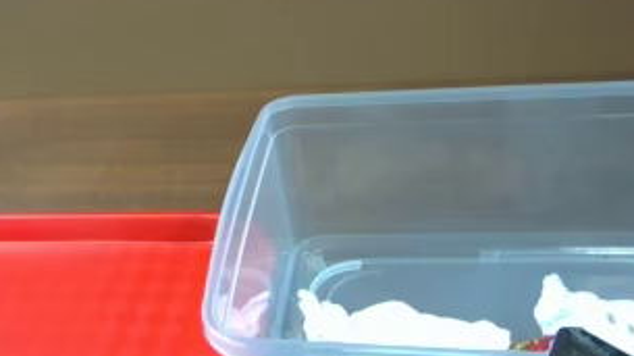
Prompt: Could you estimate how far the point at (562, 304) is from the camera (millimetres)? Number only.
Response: 331

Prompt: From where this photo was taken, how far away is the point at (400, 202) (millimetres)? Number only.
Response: 388

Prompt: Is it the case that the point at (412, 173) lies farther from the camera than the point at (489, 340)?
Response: yep

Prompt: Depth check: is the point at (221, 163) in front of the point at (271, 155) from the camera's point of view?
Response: nope

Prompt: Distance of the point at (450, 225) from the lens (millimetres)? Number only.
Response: 395

